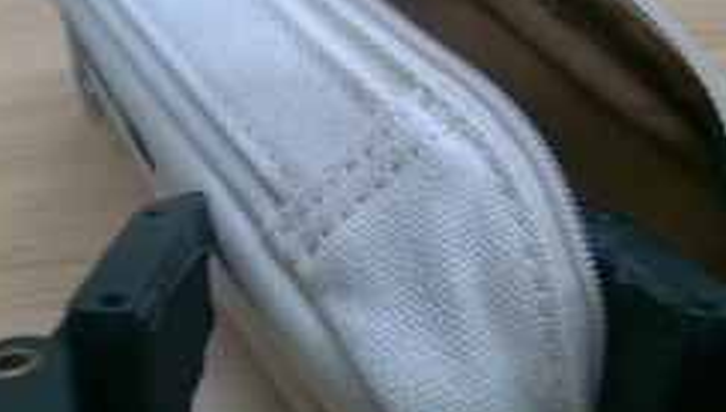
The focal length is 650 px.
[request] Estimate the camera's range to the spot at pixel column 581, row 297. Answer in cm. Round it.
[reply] It's roughly 8 centimetres from the lens.
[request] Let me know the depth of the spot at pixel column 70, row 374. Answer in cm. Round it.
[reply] That's 7 centimetres.
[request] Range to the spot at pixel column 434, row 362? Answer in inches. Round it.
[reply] Roughly 3 inches from the viewpoint.
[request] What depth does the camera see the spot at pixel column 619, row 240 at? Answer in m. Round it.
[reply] 0.09 metres from the camera.
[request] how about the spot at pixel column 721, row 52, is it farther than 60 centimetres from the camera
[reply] no
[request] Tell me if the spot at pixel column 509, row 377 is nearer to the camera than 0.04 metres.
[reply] no
